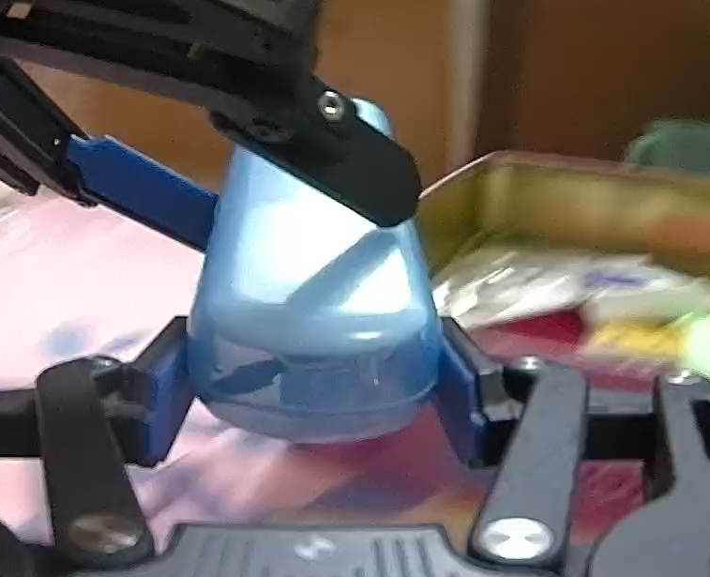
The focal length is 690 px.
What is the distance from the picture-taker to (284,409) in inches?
4.79

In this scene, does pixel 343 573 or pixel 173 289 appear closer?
pixel 343 573

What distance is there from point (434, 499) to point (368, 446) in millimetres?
34

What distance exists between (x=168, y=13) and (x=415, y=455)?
0.666 feet

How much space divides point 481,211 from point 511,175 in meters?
0.036

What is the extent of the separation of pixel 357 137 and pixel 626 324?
0.253m

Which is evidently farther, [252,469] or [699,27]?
[699,27]

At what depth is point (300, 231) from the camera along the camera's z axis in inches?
5.41

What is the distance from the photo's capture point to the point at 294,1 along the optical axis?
8.9 cm

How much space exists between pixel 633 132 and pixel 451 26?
0.186 m

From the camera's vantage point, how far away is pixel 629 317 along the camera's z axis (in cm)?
34.3

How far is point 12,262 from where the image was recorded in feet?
1.472

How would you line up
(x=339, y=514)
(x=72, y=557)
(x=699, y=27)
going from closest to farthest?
(x=72, y=557)
(x=339, y=514)
(x=699, y=27)

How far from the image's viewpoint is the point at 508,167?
1.671ft

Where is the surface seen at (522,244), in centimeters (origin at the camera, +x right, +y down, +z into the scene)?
(12.6, -3.1, 51.4)

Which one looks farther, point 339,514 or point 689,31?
point 689,31

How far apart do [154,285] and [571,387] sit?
14.79 inches

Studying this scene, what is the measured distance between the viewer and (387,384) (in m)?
0.121

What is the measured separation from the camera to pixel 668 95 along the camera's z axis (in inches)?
21.74

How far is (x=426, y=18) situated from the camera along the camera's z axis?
57.0 centimetres

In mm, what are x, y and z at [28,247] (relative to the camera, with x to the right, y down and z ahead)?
(-241, -24, 481)

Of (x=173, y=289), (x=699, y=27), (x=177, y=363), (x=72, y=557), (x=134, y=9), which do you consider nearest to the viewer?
(x=72, y=557)

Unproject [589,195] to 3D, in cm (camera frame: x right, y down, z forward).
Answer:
(17.5, -6.5, 49.8)
